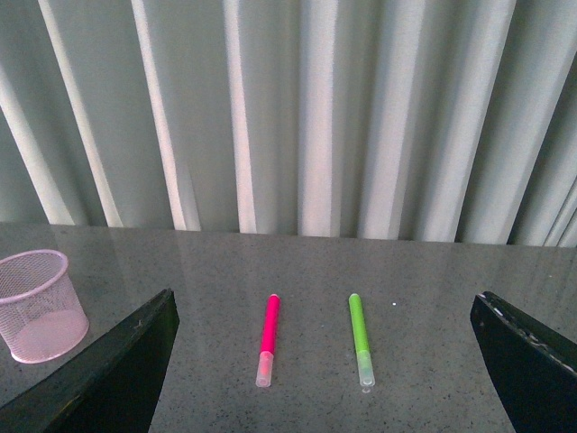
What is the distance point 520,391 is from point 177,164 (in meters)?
0.583

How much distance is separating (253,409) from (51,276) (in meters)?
0.275

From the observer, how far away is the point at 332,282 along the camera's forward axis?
53.4 cm

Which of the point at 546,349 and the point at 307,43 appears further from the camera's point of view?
the point at 307,43

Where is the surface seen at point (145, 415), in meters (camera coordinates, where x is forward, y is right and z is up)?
(0.084, -0.034, -0.046)

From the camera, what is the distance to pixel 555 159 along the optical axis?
543 mm

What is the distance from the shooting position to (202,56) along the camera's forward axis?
0.538 m

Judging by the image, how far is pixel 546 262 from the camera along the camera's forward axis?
0.580 m

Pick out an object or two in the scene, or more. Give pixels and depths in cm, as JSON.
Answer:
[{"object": "pale pleated curtain", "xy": [315, 118], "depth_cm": 54.1}]

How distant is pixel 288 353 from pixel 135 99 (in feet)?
1.523

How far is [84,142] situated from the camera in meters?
0.583

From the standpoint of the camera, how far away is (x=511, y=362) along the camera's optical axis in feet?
0.271

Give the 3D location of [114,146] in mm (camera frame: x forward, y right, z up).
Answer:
(605, -295, 126)

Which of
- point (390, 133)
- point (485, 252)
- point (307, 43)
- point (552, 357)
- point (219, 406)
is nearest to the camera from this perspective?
point (552, 357)

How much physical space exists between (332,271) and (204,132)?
31.0 centimetres

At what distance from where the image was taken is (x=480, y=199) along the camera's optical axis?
0.599 m

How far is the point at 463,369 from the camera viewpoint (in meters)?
0.396

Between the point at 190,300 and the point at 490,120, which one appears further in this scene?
the point at 490,120
